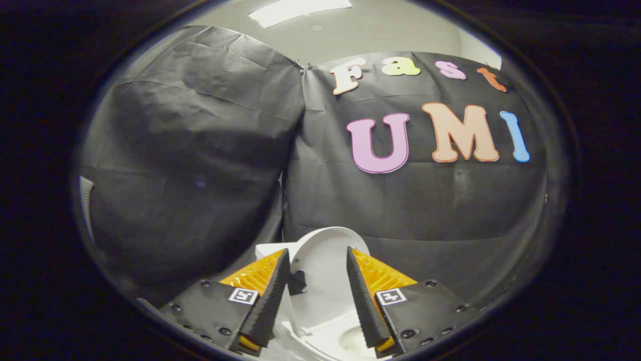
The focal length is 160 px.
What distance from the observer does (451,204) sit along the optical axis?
0.475 m

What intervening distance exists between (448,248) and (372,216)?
367 millimetres

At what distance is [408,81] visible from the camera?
566mm

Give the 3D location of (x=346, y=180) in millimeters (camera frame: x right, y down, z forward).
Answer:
(101, -35, 733)

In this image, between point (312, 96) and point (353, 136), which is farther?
point (312, 96)

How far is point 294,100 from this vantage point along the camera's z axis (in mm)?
809

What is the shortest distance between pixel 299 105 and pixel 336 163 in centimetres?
47.1

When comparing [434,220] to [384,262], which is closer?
[434,220]

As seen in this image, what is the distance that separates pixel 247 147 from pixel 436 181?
76.5 cm

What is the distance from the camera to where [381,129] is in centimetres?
65.6

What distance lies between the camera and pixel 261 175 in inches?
27.48

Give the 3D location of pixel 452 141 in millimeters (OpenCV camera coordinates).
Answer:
(498, -203, 470)

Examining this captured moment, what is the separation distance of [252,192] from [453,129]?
2.931ft

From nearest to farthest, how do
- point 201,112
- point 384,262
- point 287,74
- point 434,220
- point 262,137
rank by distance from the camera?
point 201,112 < point 434,220 < point 384,262 < point 262,137 < point 287,74

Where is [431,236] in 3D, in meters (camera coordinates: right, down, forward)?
(0.411, 0.216, 0.503)

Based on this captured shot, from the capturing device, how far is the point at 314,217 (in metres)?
0.785

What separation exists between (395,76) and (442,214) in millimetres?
790

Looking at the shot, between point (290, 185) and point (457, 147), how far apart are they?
2.657 ft

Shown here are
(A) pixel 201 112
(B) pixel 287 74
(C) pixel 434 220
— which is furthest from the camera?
(B) pixel 287 74

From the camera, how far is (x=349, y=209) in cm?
70.9

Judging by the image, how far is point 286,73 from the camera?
2.464 ft

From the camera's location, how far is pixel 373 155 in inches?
26.59
